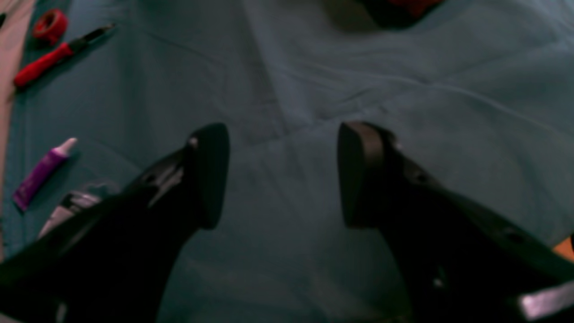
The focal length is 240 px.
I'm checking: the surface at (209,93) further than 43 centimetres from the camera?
no
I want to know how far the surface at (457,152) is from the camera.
20.8 centimetres
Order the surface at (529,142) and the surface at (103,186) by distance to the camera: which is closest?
the surface at (529,142)
